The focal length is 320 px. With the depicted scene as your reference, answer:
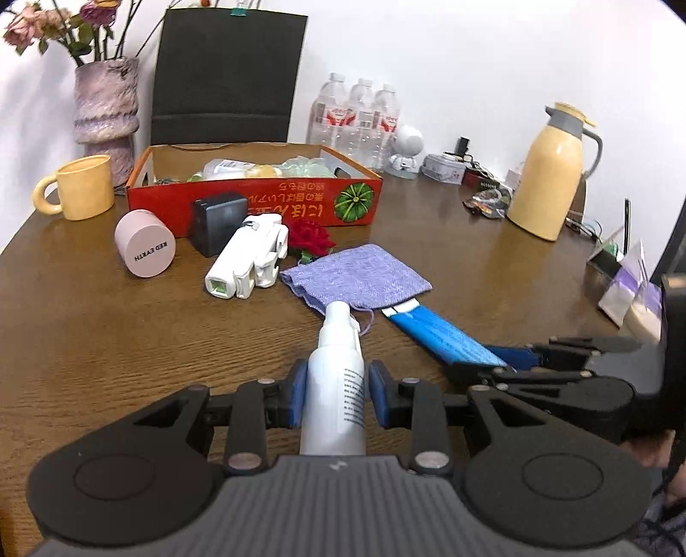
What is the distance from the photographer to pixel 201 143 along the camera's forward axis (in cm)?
47.5

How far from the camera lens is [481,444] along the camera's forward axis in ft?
0.235

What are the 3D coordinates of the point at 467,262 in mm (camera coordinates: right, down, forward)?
(177, -39, 421)

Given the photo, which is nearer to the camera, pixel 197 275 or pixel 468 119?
pixel 197 275

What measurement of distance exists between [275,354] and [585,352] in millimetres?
231

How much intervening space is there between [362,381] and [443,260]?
1.008 feet

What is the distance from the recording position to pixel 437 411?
3.20 inches

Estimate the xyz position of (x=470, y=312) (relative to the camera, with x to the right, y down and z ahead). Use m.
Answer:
(0.138, 0.024, 0.321)

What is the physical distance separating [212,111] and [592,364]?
0.594 m

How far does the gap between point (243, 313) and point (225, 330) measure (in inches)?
1.01

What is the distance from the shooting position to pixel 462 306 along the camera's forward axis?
1.078ft

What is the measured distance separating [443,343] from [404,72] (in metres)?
0.700

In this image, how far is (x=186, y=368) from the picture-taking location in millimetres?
203

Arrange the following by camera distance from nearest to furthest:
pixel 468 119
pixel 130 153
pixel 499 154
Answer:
pixel 130 153
pixel 468 119
pixel 499 154

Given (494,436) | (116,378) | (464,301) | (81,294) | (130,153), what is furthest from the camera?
(130,153)

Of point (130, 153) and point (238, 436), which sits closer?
point (238, 436)

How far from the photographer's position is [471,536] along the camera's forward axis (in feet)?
0.121

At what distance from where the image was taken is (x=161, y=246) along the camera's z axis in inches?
10.57

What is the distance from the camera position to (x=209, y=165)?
0.445m

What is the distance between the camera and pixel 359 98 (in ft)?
2.056

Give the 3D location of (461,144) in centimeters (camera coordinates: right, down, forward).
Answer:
(35.4, -42.6, 82.3)

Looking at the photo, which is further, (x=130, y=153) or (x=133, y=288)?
(x=130, y=153)

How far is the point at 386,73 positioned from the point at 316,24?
20.9cm
